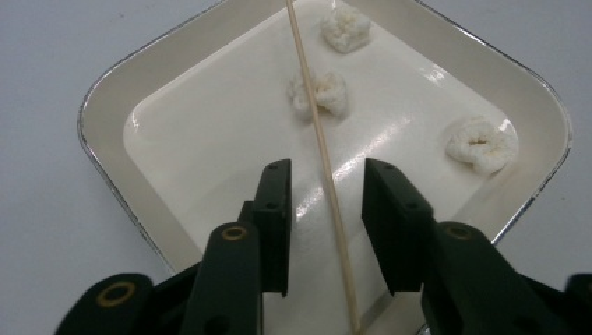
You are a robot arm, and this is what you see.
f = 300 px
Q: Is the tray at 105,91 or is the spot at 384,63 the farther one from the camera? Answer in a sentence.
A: Between the tray at 105,91 and the spot at 384,63, the object deeper in the scene is the spot at 384,63.
